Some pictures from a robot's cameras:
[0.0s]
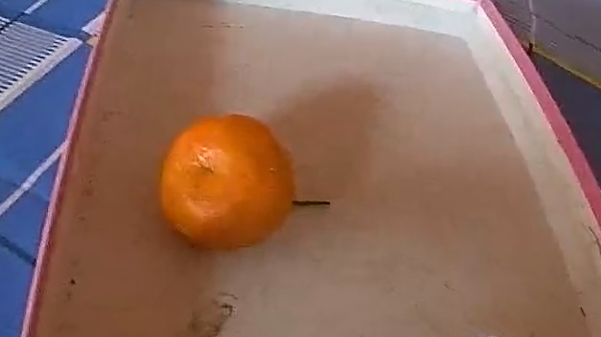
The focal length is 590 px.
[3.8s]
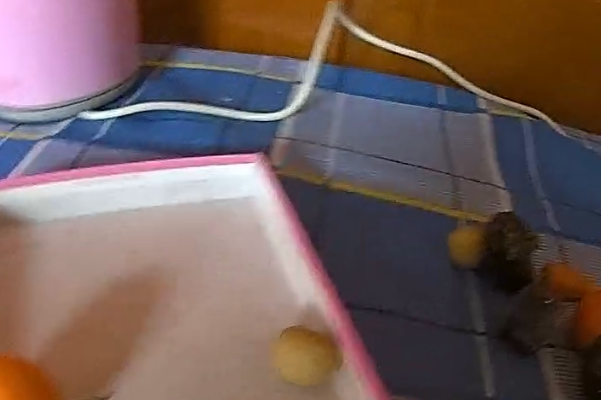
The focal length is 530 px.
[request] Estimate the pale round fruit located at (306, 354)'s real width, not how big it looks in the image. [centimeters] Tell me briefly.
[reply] Approximately 2.8 centimeters.
